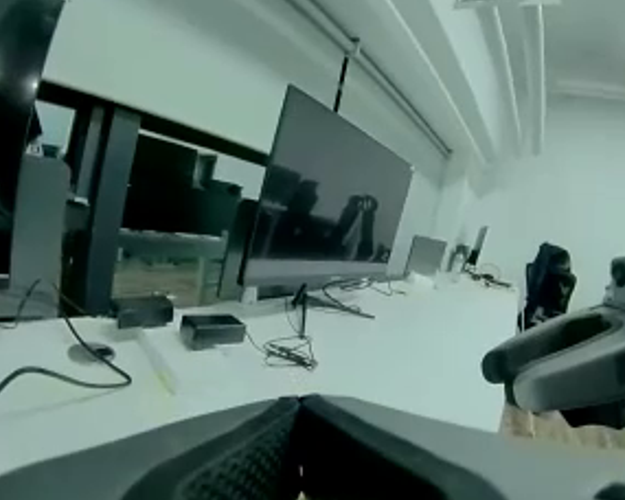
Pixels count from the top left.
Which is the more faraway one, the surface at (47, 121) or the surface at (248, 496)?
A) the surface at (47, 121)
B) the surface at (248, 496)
A) the surface at (47, 121)

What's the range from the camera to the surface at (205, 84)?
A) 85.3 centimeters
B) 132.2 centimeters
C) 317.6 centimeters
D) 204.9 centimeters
A) 85.3 centimeters

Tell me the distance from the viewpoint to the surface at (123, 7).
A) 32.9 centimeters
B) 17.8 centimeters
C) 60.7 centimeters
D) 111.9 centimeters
C) 60.7 centimeters

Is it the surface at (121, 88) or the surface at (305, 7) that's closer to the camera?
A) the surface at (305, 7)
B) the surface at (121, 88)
B) the surface at (121, 88)

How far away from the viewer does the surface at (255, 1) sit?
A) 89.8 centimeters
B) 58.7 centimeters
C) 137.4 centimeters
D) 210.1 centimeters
A) 89.8 centimeters

